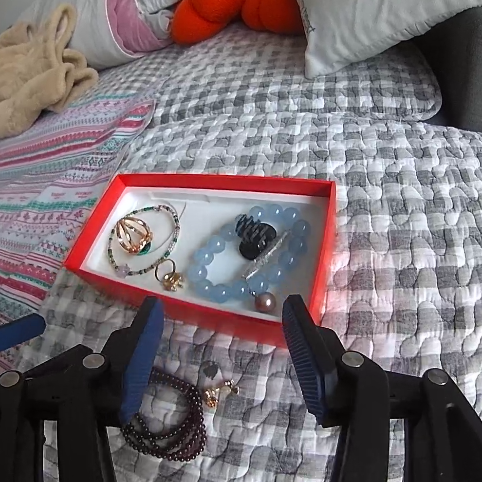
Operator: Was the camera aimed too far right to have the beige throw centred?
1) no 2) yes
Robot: 2) yes
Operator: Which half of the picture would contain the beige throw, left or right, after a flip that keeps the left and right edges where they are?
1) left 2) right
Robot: 1) left
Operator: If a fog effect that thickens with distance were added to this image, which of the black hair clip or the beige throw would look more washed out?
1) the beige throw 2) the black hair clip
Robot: 1) the beige throw
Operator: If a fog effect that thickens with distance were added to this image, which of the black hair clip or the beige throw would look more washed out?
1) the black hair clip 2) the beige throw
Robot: 2) the beige throw
